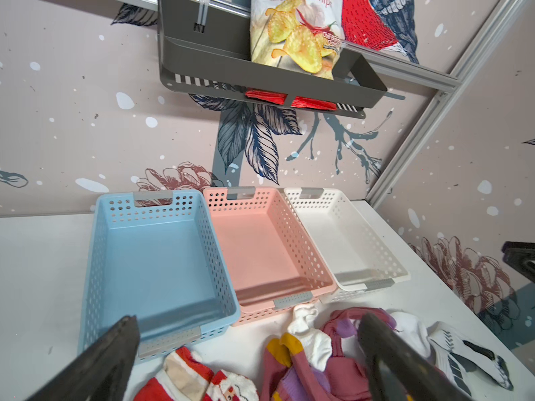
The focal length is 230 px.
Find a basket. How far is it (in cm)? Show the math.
Location: (156, 272)
Opposite edges: (155, 191), (159, 354)
Size in the image = sqrt((159 - 155)^2 + (354 - 191)^2) = 163 px
True size: about 29.9 cm
Distance from the camera = focal length * true size / size in the image = 230 * 29.9 / 163 = 42.2 cm
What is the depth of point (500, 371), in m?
0.439
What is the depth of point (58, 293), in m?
0.381
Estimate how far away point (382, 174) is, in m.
0.862
